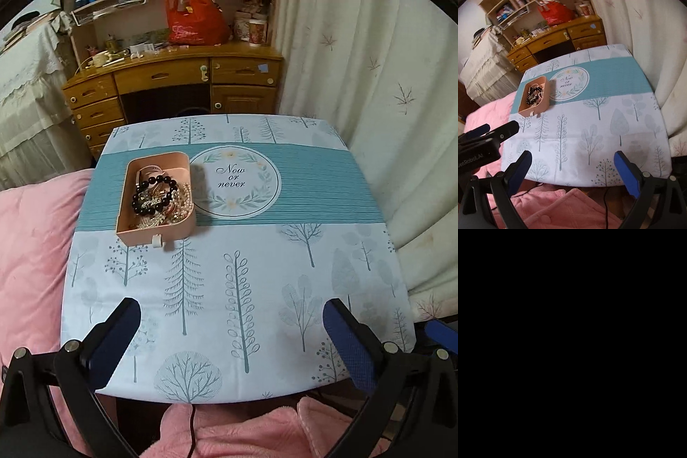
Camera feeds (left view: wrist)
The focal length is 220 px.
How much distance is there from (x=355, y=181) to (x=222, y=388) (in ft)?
1.662

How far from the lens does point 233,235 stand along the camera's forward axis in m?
0.370

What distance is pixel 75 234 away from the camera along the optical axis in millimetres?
365

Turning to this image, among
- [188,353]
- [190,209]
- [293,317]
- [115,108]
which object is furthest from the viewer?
[115,108]

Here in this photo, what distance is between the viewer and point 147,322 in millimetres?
293

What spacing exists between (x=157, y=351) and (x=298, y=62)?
1028 mm

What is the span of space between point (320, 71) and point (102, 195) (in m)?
0.774

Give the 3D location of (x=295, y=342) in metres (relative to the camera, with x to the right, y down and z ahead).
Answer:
(0.099, 0.169, 0.283)

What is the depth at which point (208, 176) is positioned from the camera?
0.437 meters

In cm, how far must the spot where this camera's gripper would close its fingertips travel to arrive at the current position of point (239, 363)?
20.6

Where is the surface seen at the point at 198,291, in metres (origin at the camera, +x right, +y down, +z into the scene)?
(-0.047, 0.096, 0.321)

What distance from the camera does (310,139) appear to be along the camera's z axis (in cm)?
51.8

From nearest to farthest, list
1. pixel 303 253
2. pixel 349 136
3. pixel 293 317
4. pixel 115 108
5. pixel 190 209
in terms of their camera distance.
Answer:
pixel 293 317
pixel 303 253
pixel 190 209
pixel 349 136
pixel 115 108

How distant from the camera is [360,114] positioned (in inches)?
18.17

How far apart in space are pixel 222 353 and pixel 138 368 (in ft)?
0.434

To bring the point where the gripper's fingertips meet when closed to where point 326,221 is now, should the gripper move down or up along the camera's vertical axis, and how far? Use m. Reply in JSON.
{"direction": "up", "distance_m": 0.056}

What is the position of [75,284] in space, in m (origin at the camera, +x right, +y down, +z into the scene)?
(-0.281, 0.098, 0.314)

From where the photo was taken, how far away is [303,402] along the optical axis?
0.189m

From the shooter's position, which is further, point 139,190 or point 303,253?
point 139,190

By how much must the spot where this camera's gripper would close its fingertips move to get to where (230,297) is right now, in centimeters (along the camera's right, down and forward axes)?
(0.3, 6.3, 18.8)

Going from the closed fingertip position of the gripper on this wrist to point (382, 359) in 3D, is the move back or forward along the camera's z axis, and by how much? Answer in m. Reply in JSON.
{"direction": "back", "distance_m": 0.075}

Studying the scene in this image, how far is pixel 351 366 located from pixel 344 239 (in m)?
0.349

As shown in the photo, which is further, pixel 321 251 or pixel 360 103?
pixel 360 103

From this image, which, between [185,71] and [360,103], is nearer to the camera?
[360,103]

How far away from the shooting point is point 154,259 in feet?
1.131

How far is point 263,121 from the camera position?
54.9 cm

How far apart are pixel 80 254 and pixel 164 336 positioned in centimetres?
22.8
